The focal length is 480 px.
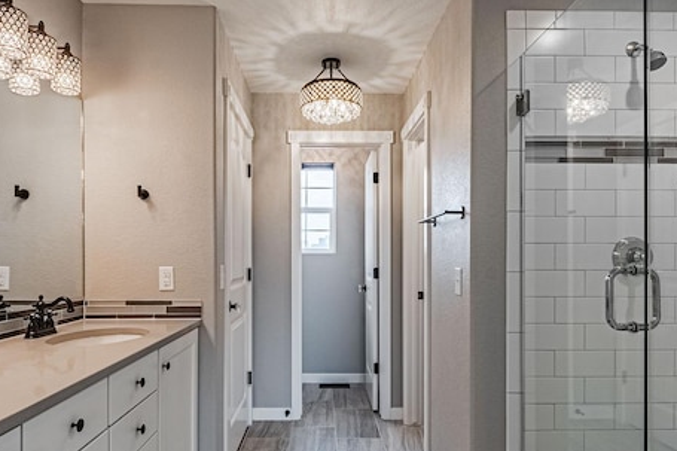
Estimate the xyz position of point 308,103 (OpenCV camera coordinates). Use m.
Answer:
(-0.19, -0.74, 3.01)

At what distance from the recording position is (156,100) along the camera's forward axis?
8.03ft

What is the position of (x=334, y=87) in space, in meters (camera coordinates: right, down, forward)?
(-0.03, -0.82, 2.96)

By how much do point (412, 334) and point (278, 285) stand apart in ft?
3.45

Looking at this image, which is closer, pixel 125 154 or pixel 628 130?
pixel 628 130

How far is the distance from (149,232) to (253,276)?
1.28 m

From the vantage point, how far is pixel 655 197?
174 centimetres

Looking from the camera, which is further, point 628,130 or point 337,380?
point 337,380

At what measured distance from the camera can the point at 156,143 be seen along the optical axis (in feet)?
7.99

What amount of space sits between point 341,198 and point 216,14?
2594 millimetres

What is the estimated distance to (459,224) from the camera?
7.51ft

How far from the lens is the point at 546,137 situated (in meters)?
2.01

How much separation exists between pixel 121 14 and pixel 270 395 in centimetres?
265

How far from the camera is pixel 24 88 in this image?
6.61ft

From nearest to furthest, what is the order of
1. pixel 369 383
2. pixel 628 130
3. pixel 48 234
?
pixel 628 130
pixel 48 234
pixel 369 383

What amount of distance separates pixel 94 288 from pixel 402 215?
2202mm

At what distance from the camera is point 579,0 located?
1.94m

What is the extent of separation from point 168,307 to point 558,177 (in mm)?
1879

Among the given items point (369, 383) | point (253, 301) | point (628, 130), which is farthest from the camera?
point (369, 383)

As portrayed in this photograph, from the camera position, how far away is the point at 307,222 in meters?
4.91

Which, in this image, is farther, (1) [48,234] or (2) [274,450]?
(2) [274,450]

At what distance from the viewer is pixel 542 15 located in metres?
2.16

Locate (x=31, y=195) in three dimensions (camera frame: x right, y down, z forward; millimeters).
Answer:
(-1334, -126, 2076)
